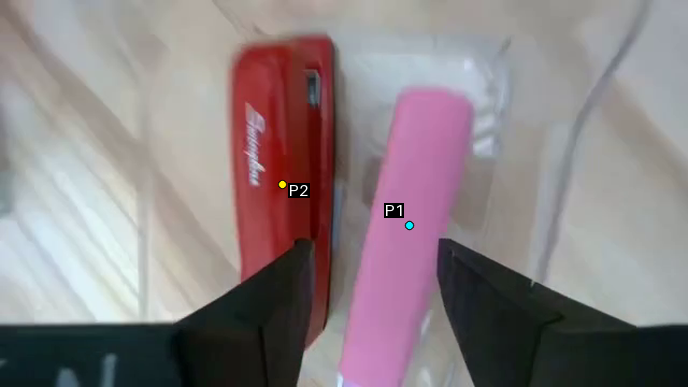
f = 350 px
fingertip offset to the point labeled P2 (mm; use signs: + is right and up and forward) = [-41, +5, +60]
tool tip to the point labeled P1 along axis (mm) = 28
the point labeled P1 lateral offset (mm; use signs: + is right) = +14
